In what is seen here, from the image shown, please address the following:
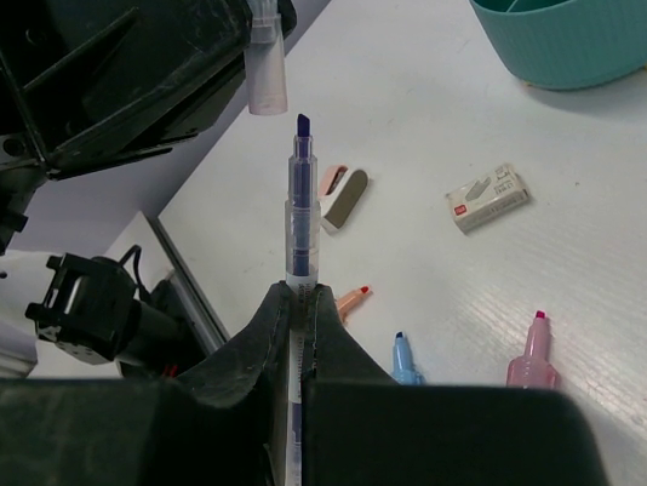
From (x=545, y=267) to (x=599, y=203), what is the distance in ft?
0.180

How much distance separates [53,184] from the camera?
0.657 m

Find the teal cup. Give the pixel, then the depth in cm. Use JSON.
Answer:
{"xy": [577, 11], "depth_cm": 28.7}

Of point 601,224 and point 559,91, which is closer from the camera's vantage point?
point 601,224

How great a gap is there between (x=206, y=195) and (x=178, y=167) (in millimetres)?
124

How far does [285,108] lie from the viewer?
0.390ft

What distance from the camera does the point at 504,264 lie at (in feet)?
1.094

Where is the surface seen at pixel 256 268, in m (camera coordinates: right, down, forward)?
(-0.071, 0.027, 0.504)

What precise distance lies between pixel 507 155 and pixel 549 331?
14.9 centimetres

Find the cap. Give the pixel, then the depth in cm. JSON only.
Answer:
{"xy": [264, 51], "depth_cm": 11.2}

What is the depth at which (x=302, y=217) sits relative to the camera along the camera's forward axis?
133 millimetres

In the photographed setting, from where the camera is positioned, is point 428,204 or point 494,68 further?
point 494,68

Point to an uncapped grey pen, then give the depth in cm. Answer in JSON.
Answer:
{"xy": [304, 209], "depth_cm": 13.2}

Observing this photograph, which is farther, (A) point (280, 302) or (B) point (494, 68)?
(B) point (494, 68)

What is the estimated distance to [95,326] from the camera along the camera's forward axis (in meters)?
0.415

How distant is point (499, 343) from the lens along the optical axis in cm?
31.0

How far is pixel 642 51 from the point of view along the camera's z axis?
0.310 m

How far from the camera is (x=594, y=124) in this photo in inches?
13.45

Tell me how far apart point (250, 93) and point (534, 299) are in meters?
0.258

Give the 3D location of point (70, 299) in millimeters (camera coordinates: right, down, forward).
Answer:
(-219, 49, 408)
